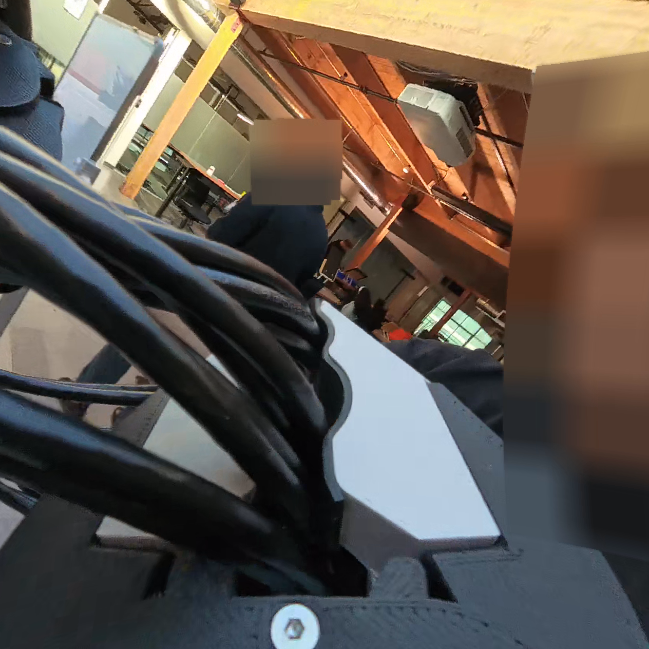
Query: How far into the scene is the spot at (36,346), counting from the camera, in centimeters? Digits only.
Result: 210.2
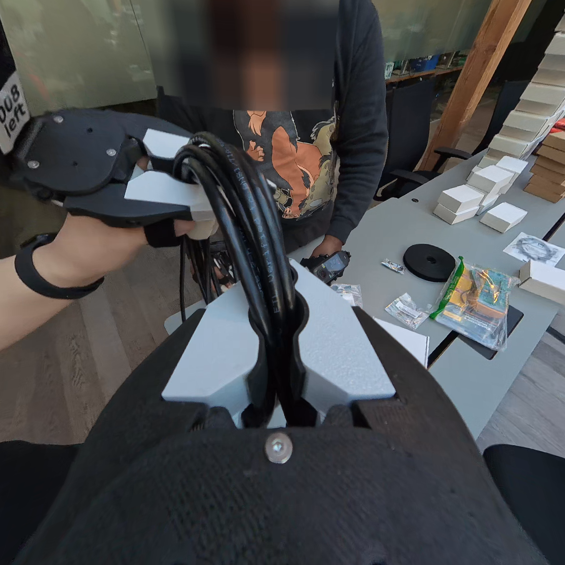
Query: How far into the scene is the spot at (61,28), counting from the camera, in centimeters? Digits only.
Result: 134.4
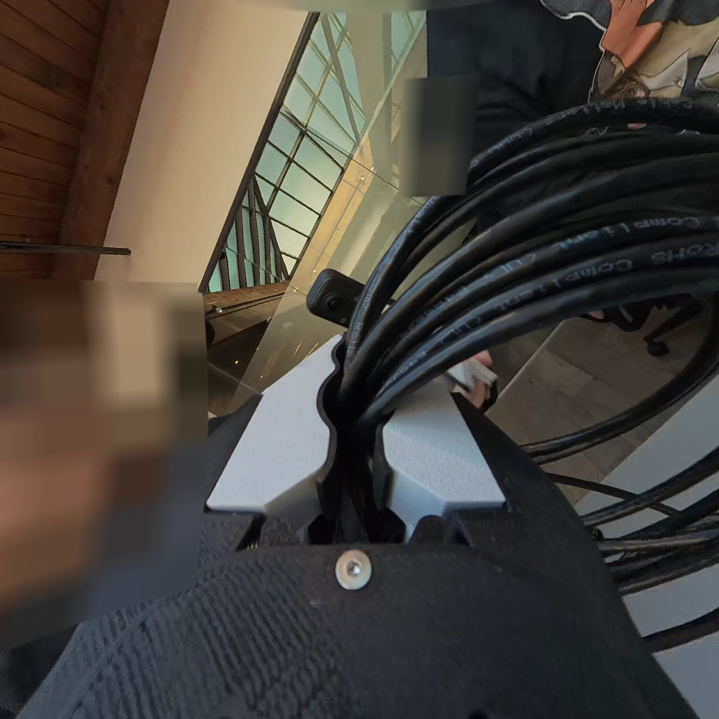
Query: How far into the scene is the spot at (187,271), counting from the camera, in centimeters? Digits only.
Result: 226.2
